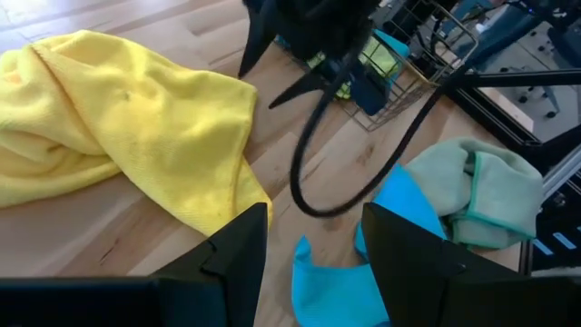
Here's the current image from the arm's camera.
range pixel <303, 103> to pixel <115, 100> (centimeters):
22.4
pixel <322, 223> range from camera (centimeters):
31.8
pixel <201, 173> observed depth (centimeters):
28.5
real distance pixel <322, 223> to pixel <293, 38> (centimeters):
18.7
